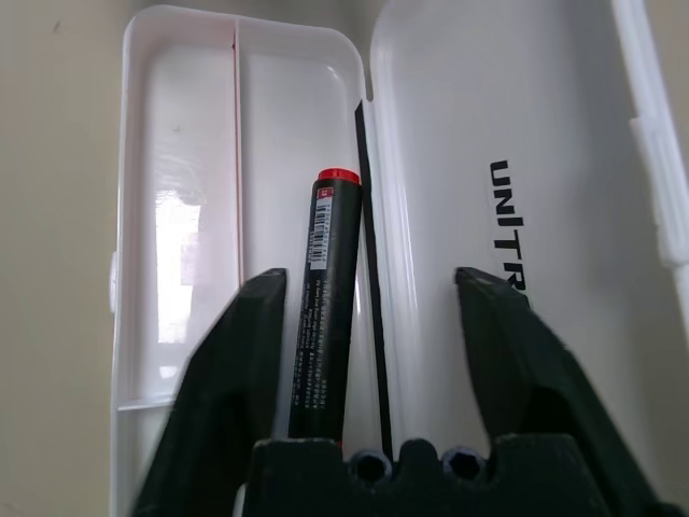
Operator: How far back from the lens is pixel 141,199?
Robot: It's about 13.7 centimeters away.
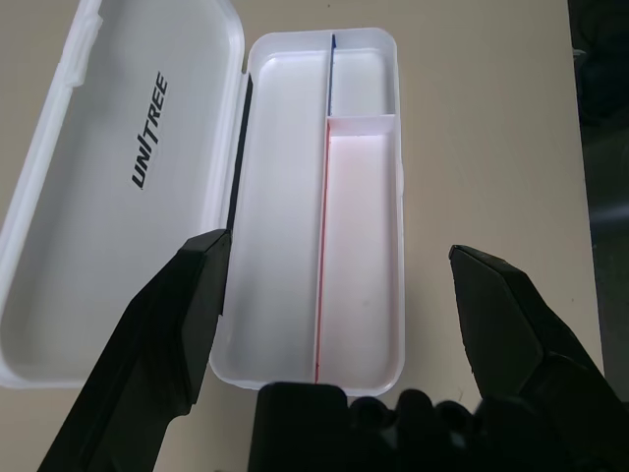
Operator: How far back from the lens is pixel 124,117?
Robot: It's about 14.5 centimeters away.
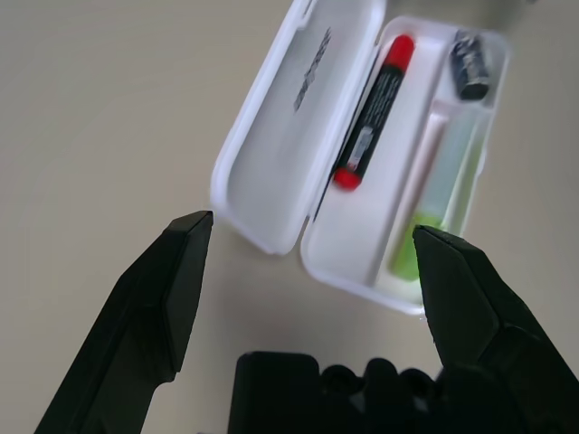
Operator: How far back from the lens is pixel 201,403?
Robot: It's about 20.0 centimeters away.
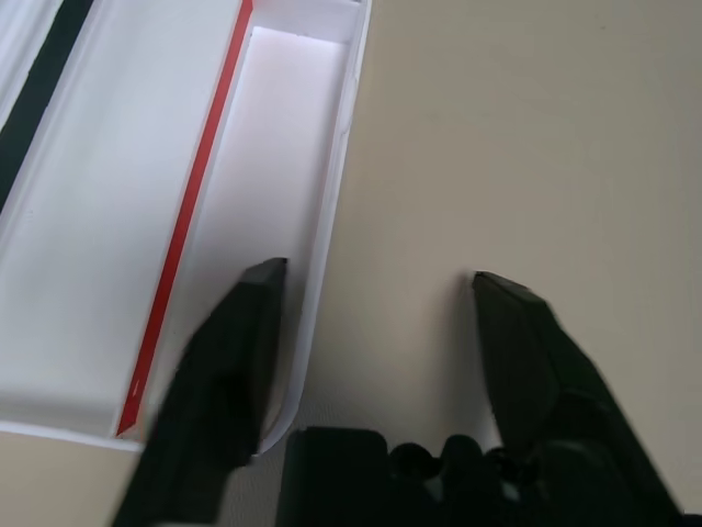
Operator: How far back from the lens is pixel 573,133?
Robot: It's about 13.7 centimeters away.
